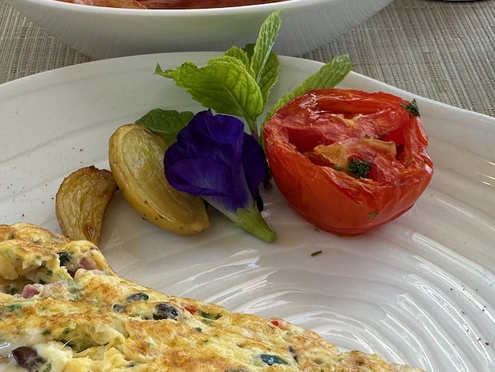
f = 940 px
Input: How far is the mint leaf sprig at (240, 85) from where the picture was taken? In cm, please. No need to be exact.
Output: 29 cm
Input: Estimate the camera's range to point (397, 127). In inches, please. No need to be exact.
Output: 11 in
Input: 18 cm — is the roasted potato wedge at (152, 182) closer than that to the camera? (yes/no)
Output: no
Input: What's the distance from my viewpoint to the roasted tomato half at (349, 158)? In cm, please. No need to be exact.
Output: 28 cm
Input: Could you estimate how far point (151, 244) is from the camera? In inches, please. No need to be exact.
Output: 11 in
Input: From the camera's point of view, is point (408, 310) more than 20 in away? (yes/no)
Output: no
